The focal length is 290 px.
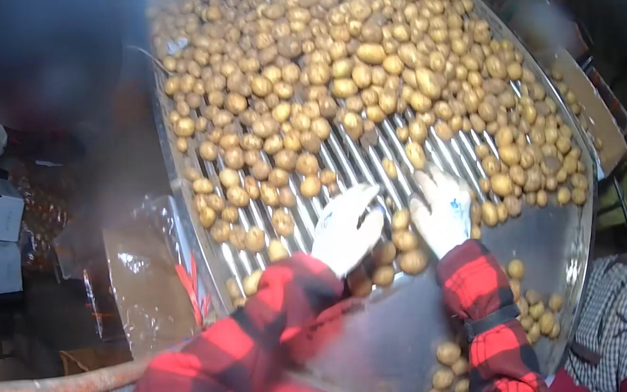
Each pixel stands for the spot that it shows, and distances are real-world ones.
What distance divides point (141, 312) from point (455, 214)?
74.4cm

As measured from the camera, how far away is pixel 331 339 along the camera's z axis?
0.529 m

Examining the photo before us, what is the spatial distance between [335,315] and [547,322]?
0.485 metres

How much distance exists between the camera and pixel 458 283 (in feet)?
1.132

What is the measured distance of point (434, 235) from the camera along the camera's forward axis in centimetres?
40.7

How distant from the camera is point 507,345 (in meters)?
0.251

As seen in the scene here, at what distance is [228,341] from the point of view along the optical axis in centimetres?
30.3

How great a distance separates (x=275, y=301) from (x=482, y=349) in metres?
0.271

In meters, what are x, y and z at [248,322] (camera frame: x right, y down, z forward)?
(-0.079, 0.154, 0.323)

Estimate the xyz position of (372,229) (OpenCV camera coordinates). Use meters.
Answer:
(0.083, 0.047, 0.397)

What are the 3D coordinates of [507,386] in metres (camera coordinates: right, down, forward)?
(0.226, 0.214, 0.220)

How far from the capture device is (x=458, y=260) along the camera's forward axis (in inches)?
14.20

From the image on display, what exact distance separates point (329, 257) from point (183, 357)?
0.233 metres

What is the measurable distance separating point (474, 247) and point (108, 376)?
1.595 feet

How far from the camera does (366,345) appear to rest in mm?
519

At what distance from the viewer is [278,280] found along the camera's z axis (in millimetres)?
341

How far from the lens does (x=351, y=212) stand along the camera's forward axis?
15.92 inches

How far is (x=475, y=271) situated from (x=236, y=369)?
326 millimetres
